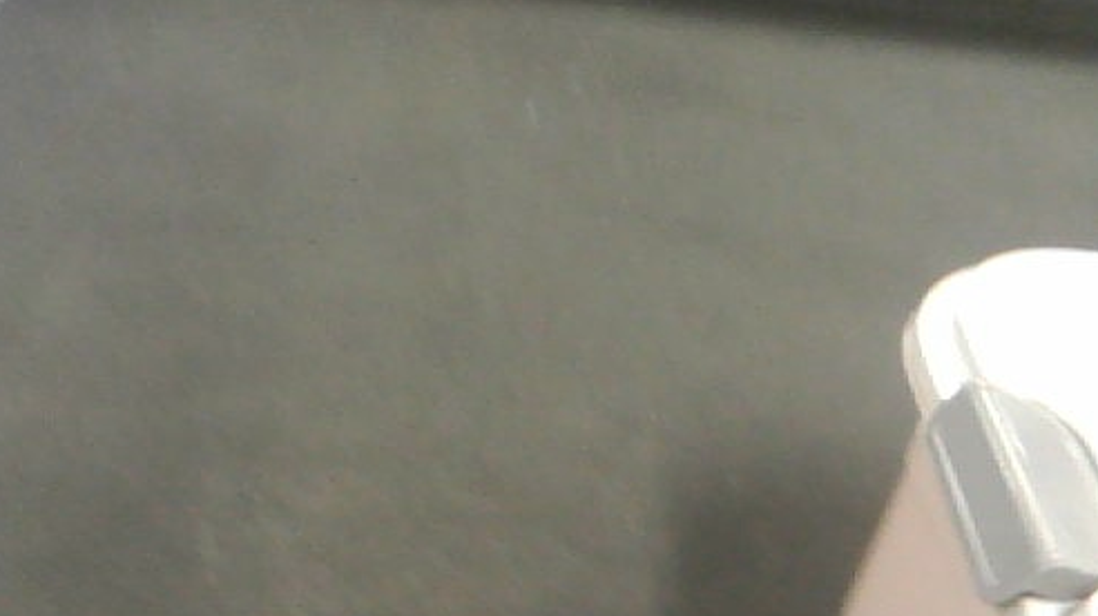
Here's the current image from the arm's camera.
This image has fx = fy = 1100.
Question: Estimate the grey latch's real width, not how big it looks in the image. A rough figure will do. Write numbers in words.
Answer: four centimetres

